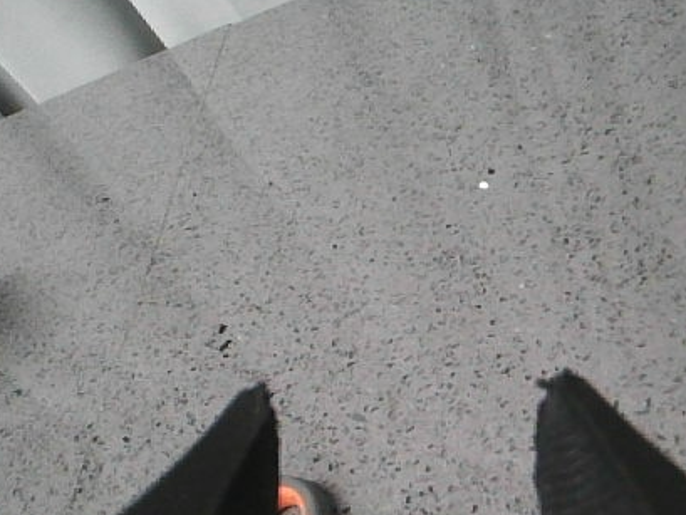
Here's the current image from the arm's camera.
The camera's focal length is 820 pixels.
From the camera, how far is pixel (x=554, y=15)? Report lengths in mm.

It's 400 mm away.

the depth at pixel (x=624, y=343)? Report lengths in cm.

Looks like 25.5 cm.

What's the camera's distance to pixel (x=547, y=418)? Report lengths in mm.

I'd say 104 mm.

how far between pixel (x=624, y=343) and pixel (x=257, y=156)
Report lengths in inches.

Roughly 9.7 in.

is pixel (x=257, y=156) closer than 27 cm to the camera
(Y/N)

N

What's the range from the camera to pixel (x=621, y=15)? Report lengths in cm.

It's roughly 37.3 cm from the lens.

